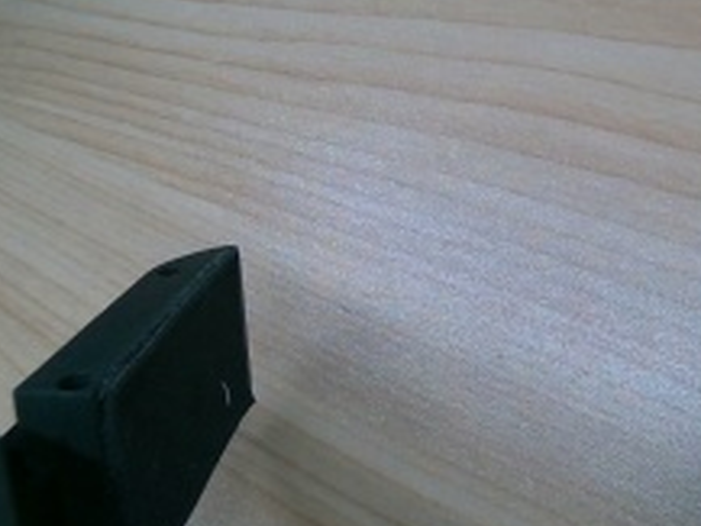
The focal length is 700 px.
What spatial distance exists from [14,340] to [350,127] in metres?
0.070

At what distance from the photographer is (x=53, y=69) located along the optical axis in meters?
0.163

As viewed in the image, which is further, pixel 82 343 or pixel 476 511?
pixel 476 511

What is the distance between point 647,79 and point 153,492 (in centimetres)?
11.1

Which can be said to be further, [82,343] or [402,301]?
[402,301]

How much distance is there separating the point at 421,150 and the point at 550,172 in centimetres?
2.5

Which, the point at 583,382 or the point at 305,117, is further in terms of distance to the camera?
the point at 305,117

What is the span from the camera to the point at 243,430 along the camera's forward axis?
0.372 ft

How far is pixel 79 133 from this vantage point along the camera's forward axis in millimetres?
152

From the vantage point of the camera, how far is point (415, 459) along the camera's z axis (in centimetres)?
10.5

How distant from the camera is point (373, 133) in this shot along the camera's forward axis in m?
0.136

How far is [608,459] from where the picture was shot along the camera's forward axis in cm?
9.8

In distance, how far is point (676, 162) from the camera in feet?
0.387

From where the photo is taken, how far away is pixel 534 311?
0.111 meters

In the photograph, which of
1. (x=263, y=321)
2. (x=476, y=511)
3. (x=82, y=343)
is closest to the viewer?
(x=82, y=343)

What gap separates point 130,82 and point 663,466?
128 mm

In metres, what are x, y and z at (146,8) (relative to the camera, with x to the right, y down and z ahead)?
(-0.046, -0.059, 0.167)

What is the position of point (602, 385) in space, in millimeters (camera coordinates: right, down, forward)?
(38, 19, 103)

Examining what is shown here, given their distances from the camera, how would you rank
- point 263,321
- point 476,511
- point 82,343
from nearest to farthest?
point 82,343 < point 476,511 < point 263,321

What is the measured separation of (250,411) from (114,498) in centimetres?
4.9

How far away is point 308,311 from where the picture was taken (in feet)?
0.396

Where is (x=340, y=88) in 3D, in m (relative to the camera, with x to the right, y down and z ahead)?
(-0.002, -0.035, 0.143)
